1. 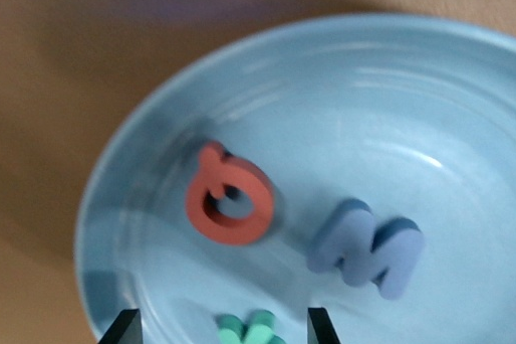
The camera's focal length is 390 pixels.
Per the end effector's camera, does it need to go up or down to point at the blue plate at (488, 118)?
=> up
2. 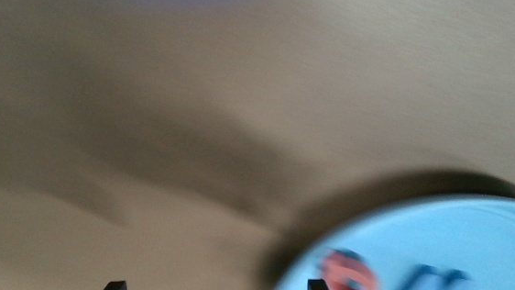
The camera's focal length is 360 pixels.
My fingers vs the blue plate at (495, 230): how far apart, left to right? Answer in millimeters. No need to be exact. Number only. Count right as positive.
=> +150
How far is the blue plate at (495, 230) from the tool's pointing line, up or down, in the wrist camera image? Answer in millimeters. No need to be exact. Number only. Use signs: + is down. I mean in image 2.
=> -17
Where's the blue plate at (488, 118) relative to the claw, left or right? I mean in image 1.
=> right
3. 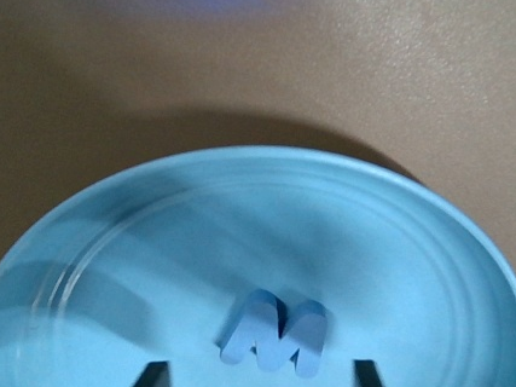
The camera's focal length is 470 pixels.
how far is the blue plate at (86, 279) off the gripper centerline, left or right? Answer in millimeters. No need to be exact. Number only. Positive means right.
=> -60
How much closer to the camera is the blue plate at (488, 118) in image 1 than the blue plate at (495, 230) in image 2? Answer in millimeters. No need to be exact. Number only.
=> 74
